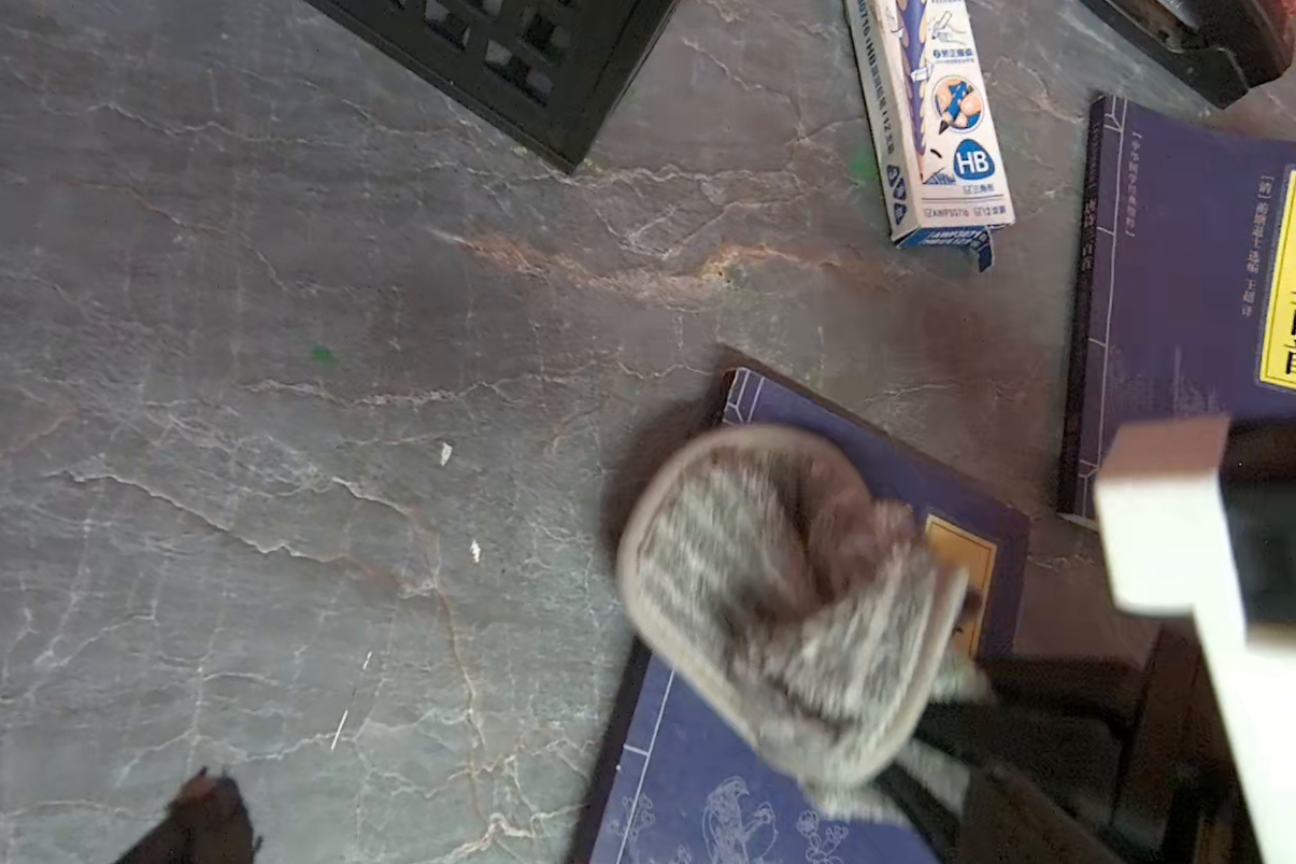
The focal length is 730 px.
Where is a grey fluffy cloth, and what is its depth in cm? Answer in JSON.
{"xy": [784, 584], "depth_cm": 21.5}
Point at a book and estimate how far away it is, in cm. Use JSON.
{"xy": [1236, 266], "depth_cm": 32.1}
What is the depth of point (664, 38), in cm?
27.2
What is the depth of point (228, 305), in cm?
21.1
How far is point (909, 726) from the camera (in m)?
0.18
